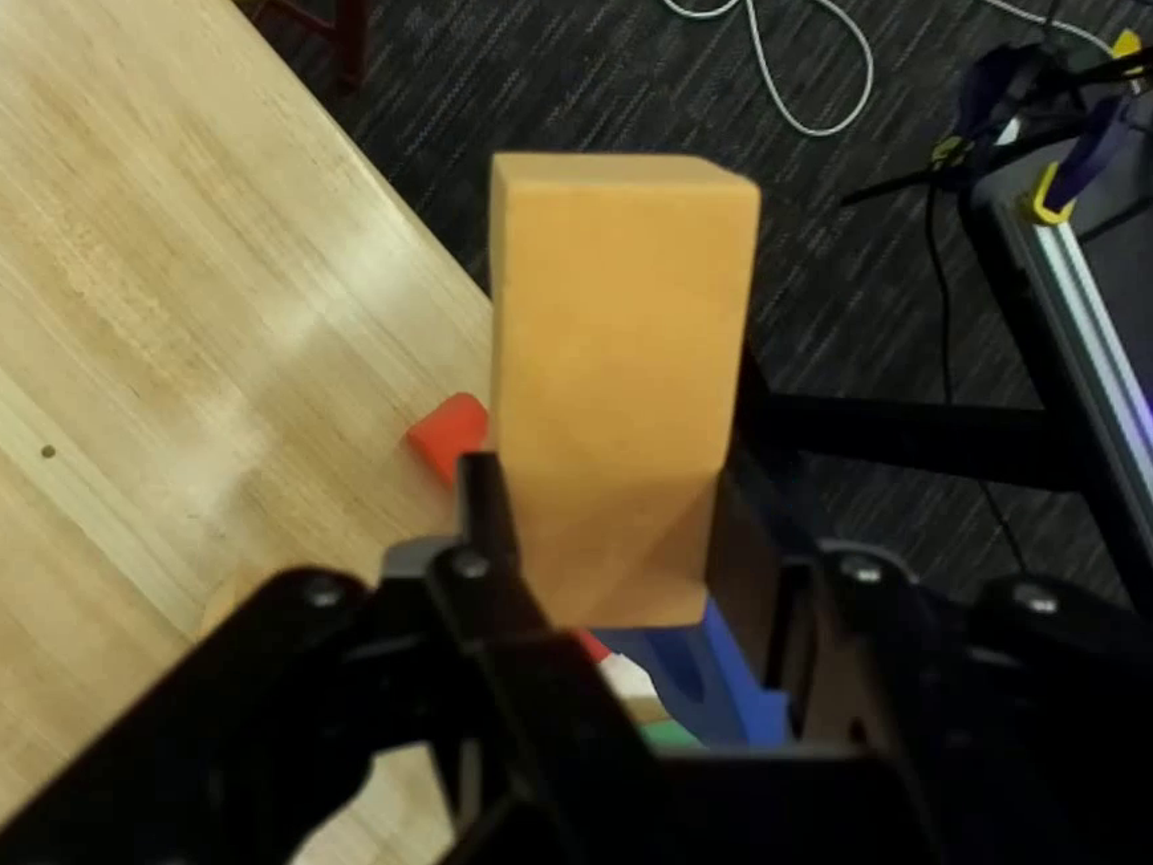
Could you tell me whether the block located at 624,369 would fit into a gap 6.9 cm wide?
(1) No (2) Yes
2

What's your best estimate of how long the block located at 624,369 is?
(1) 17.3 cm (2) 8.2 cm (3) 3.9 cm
2

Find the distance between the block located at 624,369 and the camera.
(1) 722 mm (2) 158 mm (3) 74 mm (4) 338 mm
2

